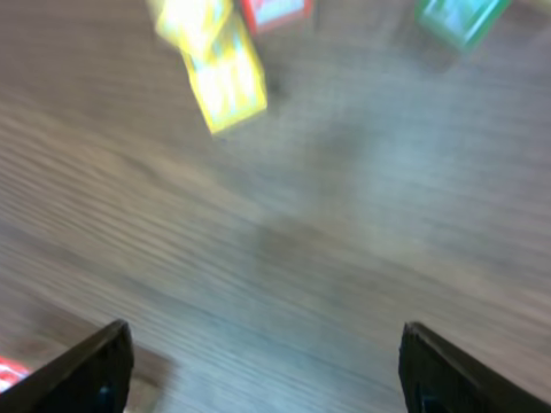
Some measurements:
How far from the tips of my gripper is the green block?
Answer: about 14.6 cm
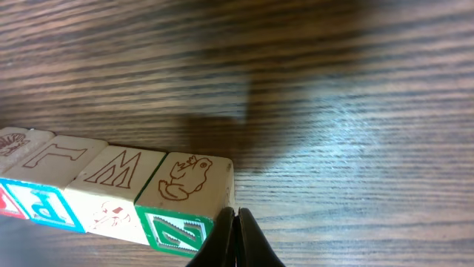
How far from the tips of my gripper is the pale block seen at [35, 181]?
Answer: about 8.0 cm
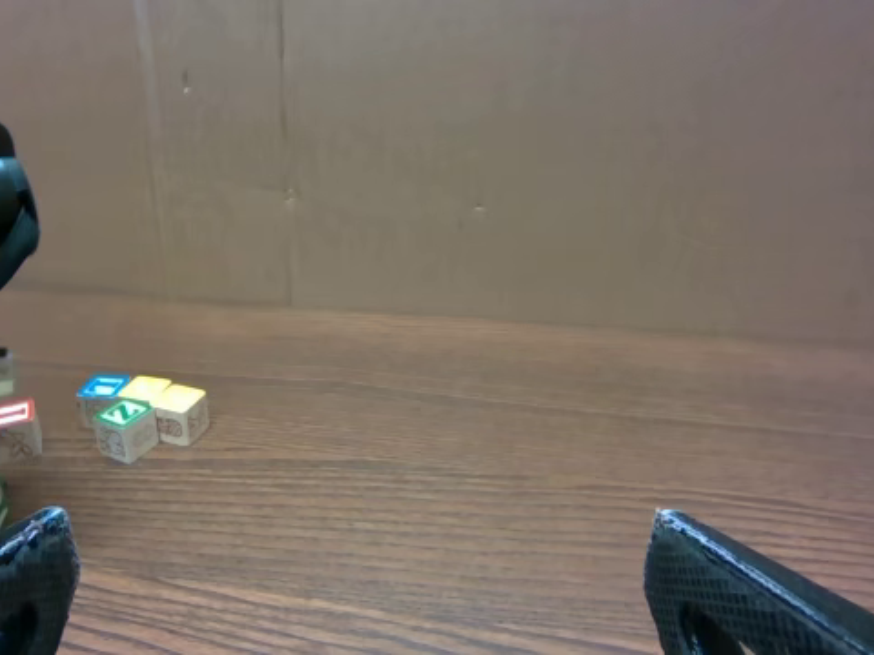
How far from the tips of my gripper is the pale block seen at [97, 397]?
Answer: about 38.1 cm
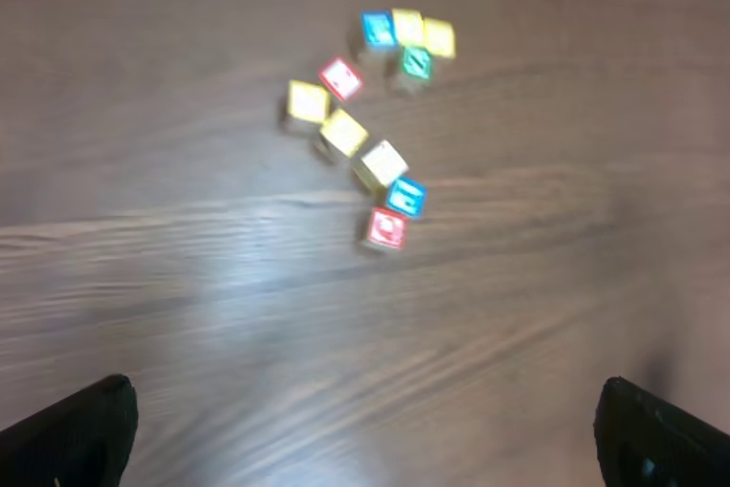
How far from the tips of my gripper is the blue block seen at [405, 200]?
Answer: about 30.5 cm
